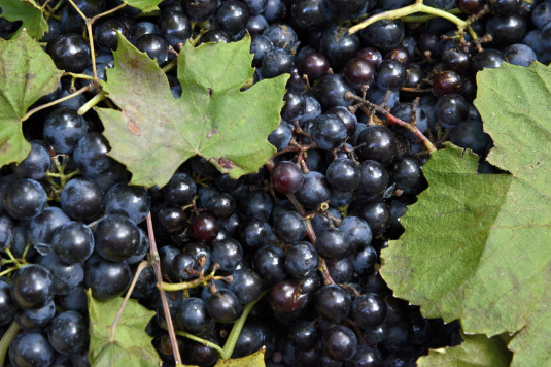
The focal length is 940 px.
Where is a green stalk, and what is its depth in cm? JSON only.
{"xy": [238, 328], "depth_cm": 31.4}
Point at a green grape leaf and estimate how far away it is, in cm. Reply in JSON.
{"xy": [193, 113], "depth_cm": 31.2}
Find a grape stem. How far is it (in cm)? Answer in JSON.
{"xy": [414, 10], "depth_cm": 33.8}
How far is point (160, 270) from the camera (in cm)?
30.6
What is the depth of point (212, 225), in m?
0.312
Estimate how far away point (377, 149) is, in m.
0.320
